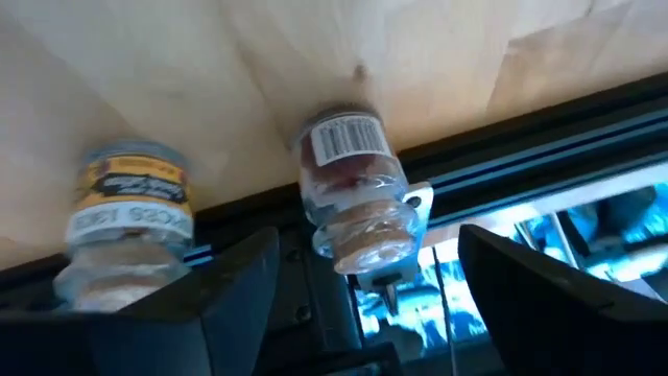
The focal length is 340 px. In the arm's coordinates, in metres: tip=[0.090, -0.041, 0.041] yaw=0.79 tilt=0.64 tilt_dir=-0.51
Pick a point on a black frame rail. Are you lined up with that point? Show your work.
Black frame rail: at (501, 157)
Going straight down, the gripper lands at: (365, 245)
Offset right in the image ≈ 0.078 m
Offset up in the image ≈ -0.022 m, ignoring height (the point only appears above the landing spot because of the viewpoint)
Image right, in the arm's axes = (cos(yaw), sin(yaw)) = (cos(0.79), sin(0.79)) = (0.704, 0.710)
Image up, in the arm's axes = (-sin(yaw), cos(yaw)) = (-0.710, 0.704)
Move = offset right × image right + offset up × image up = 0.078 × (0.704, 0.710) + (-0.022) × (-0.710, 0.704) = (0.071, 0.040) m
Target = tip + move = (0.090, -0.041) + (0.071, 0.040) = (0.161, -0.001) m
Length of the move = √(0.071² + 0.040²) = 0.081 m
Lined up (within 0.02 m)? 0.081 ≥ 0.02, so no
